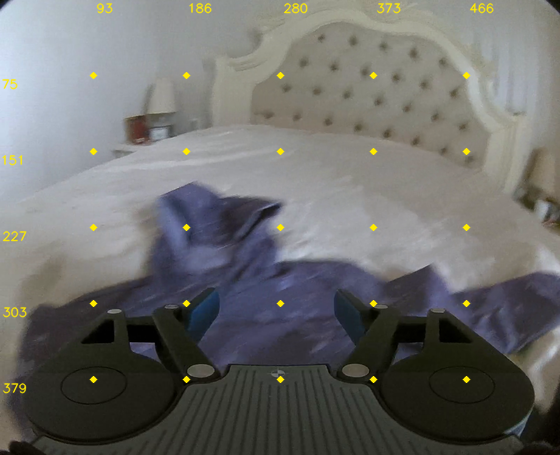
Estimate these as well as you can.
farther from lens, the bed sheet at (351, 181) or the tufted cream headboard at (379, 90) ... The tufted cream headboard.
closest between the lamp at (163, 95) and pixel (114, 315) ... Pixel (114, 315).
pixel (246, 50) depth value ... 116.5 centimeters.
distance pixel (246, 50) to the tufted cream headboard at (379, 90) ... 73.3 centimeters.
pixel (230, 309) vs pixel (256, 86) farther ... Pixel (256, 86).
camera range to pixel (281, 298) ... 30.8 centimeters.
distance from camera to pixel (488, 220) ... 61.4 centimeters.
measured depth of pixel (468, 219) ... 60.7 centimeters.
